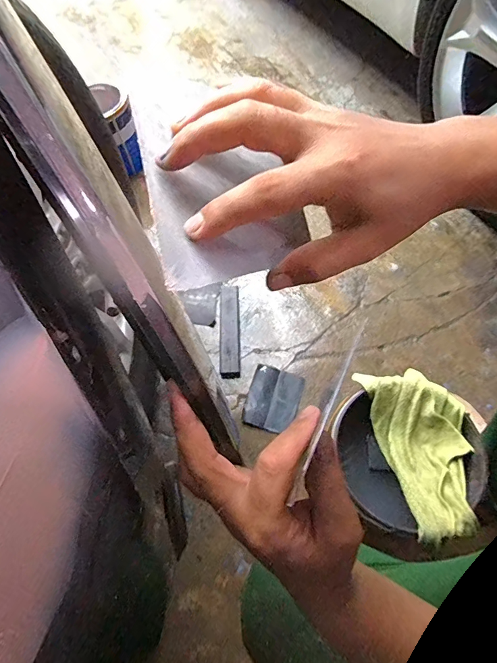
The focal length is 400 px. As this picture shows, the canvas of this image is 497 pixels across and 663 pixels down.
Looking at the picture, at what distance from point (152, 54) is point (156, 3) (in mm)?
395

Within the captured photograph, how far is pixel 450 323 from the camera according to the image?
0.951 meters

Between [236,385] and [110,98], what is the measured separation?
0.837 m

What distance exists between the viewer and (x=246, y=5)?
160.7 centimetres

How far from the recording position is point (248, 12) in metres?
1.581

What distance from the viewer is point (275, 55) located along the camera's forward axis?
1.459 metres

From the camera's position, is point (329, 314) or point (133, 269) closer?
point (133, 269)

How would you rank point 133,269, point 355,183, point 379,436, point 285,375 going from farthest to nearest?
point 285,375, point 379,436, point 355,183, point 133,269

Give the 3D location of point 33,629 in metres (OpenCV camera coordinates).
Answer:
(-0.074, 0.102, 0.138)

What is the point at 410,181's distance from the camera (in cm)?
22.0

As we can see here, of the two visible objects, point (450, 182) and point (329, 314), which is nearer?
point (450, 182)

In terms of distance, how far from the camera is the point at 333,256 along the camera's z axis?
227mm

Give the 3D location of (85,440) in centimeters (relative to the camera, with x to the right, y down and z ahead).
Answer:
(-7.4, 4.9, 18.2)

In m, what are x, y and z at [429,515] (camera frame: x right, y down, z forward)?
(0.258, 0.263, 0.574)

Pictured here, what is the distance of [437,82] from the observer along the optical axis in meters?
1.061

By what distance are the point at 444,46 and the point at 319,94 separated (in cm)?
43.2

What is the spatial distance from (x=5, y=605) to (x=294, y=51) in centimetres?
176.4

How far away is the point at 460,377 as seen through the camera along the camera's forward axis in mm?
905

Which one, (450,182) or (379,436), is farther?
(379,436)

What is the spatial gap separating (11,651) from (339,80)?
5.412 ft

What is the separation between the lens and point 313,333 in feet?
3.248

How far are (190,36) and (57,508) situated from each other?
1.839 m

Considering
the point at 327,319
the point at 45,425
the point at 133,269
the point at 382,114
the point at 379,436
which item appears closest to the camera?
the point at 45,425
